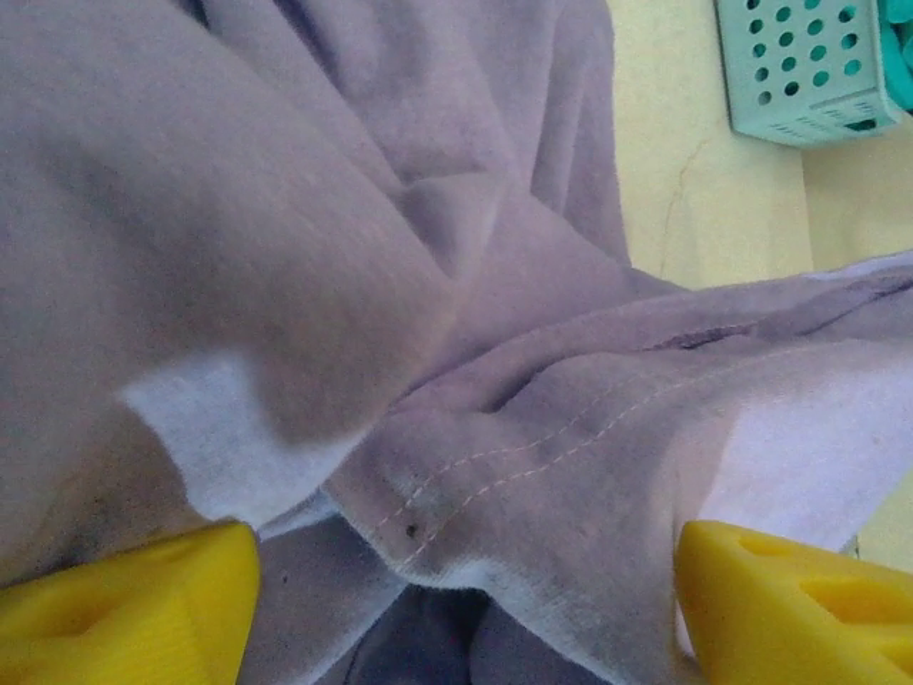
- gripper-frame offset to the lavender cloth located at 363,189: 0.7 in left; 2.2 in up; 0.8 in forward
- gripper-frame offset to the basket located at 801,57: 8.0 in right; 3.2 in up; 12.2 in forward
